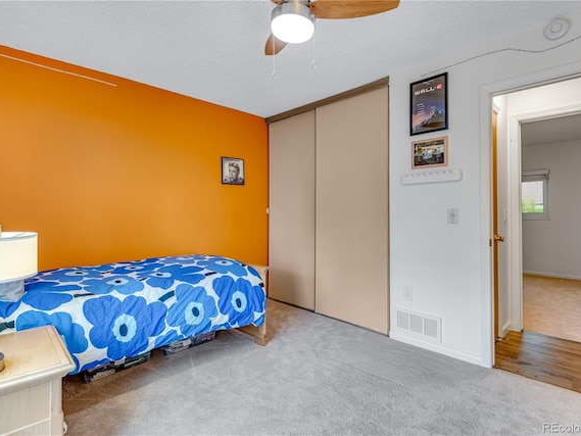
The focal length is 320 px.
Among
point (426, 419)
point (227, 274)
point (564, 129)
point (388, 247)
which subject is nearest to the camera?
point (426, 419)

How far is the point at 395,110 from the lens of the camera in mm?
2930

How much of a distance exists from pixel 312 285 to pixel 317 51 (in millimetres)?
2423

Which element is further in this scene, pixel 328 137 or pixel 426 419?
pixel 328 137

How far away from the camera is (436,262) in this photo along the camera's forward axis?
2684 millimetres

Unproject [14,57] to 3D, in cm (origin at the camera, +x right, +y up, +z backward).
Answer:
(-215, 125, -241)

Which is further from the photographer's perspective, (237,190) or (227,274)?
(237,190)

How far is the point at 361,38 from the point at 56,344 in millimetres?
2587

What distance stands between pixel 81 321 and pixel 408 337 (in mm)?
2521

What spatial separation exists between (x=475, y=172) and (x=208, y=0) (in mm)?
2200

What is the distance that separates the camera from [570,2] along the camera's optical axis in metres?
1.96

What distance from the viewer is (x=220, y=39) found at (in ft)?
7.61

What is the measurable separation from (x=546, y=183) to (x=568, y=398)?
5188 millimetres

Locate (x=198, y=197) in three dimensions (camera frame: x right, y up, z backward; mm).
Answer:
(-1047, 233, -3577)

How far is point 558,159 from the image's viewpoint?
5732 millimetres

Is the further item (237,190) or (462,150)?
(237,190)

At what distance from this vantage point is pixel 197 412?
181 centimetres

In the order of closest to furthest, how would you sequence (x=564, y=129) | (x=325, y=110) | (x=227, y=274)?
1. (x=227, y=274)
2. (x=325, y=110)
3. (x=564, y=129)

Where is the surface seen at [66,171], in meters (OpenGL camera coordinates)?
(-1.93, 0.40, -2.68)

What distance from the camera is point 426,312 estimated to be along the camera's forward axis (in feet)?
8.97

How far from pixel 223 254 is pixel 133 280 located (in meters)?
1.74

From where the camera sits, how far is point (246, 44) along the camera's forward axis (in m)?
2.39

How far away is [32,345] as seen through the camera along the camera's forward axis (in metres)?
1.30
